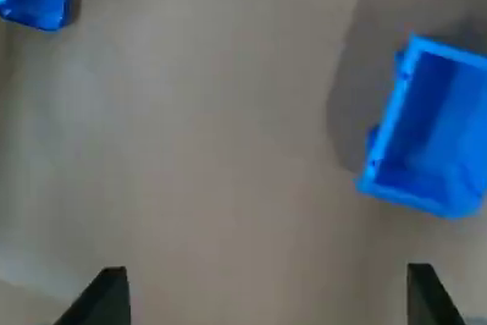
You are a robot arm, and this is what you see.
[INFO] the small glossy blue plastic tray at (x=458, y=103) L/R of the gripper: right
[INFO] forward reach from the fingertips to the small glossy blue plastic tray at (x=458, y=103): 33.6 cm
